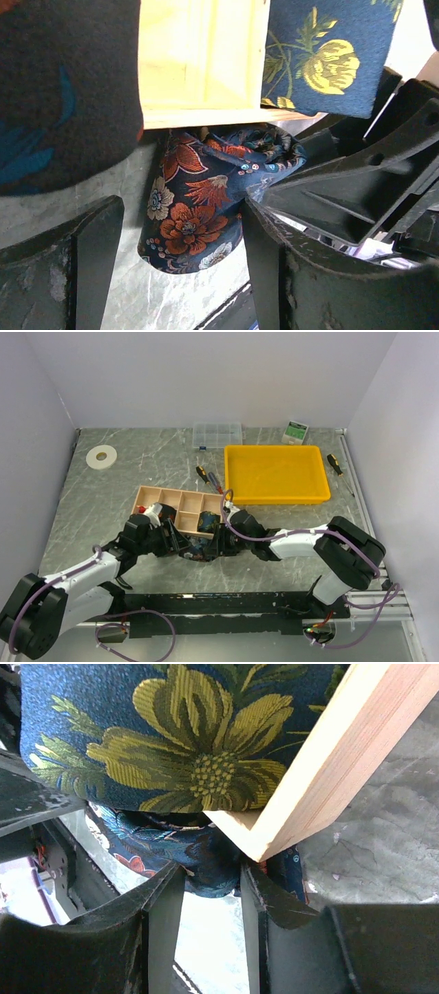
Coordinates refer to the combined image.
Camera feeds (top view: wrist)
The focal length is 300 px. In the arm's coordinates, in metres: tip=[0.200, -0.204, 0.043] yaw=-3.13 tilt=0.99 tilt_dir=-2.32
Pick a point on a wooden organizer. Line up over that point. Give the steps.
Wooden organizer: pixel (206, 117)
Where the gripper would land: (180, 201)
Error right in the image ~ -0.007 m, after correcting for the viewing angle (in raw pixels, the point is right of the landing spot)
Error up in the image ~ 0.043 m
Image right, in the arm's axes = (cos(yaw), sin(yaw)) = (cos(-3.13), sin(-3.13)) = (-1.000, -0.012)
Image up, in the arm's axes = (-sin(yaw), cos(yaw)) = (0.012, -1.000)
Move = error right * image right + error up * image up = -0.007 * (-1.000, -0.012) + 0.043 * (0.012, -1.000) = (0.008, -0.043) m
Goal = tip + move = (0.200, -0.204) + (0.008, -0.043) = (0.208, -0.247) m
Length of the move = sqrt(0.008**2 + (-0.043)**2) = 0.044 m
Lined up already (within 0.02 m)? 0.044 >= 0.02, so no
